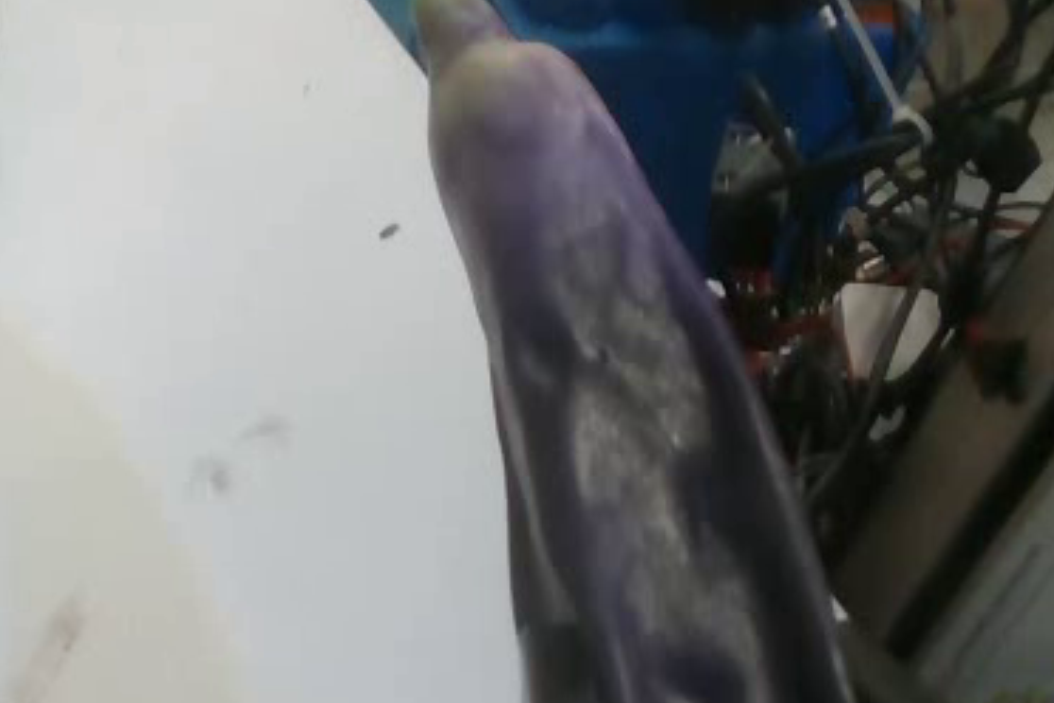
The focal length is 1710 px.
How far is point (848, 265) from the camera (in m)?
0.867
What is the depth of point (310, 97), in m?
0.506
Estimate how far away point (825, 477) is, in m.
0.717
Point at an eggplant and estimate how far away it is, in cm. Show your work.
Location: (661, 514)
Edges: (521, 530), (775, 442)
Size in the image = sqrt((775 - 521)^2 + (530 - 442)^2) = 269 px
Physical size: about 2.9 cm
Depth = focal length * physical size / size in the image = 1710 * 2.9 / 269 = 18.4 cm
